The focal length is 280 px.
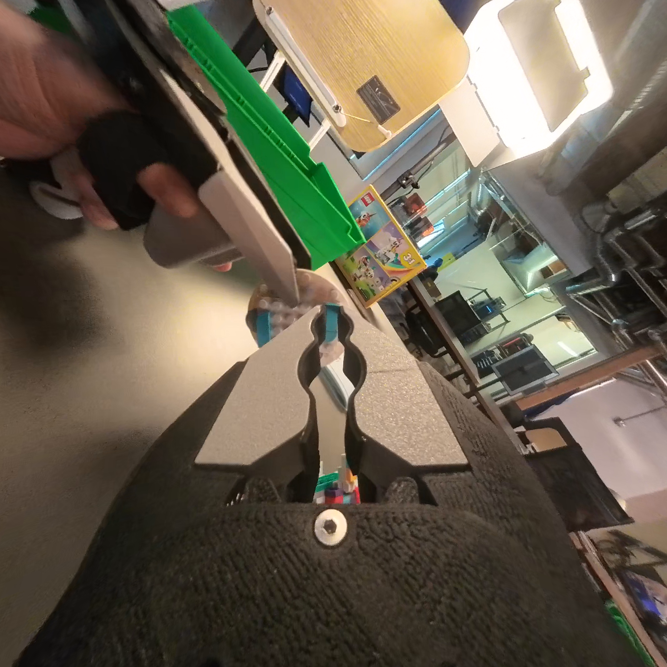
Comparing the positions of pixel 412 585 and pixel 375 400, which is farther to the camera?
pixel 375 400

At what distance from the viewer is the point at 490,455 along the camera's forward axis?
66 mm

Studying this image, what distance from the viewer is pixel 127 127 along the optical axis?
10.9 centimetres

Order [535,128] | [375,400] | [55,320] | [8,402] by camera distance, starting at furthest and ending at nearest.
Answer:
[535,128], [55,320], [8,402], [375,400]

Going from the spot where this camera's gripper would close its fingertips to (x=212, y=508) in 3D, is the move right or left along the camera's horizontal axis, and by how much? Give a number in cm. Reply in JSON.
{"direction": "left", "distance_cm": 2.4}

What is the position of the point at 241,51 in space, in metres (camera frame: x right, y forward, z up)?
(-0.422, 1.280, 1.288)

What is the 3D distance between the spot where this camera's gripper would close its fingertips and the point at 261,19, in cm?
60.3

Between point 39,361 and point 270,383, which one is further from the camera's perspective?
point 39,361

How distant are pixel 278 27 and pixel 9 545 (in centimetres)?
65.4

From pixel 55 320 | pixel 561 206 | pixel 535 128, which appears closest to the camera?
pixel 55 320

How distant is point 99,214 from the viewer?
0.486 ft

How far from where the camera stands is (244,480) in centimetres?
6.2

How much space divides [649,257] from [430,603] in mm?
5384

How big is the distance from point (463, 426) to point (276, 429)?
49 millimetres

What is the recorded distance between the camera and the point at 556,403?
4301 mm

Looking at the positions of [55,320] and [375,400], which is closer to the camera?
[375,400]

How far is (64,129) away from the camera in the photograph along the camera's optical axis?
0.116m

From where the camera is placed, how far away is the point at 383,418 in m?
0.075

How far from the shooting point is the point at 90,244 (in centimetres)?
16.9

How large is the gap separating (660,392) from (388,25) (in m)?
6.079

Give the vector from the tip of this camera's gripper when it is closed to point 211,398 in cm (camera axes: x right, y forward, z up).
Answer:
(-3.5, -7.1, -3.3)

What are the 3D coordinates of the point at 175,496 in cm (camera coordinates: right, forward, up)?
(-3.3, 5.9, -3.4)

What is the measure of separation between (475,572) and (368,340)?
72mm

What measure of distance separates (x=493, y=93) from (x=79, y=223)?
2.492 ft

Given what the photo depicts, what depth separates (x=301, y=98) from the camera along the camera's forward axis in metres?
1.449

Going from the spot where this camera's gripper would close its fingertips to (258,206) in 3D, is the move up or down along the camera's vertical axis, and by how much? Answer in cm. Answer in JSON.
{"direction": "up", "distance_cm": 4.5}

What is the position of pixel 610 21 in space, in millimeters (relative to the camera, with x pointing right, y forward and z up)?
(2262, 2285, 2549)
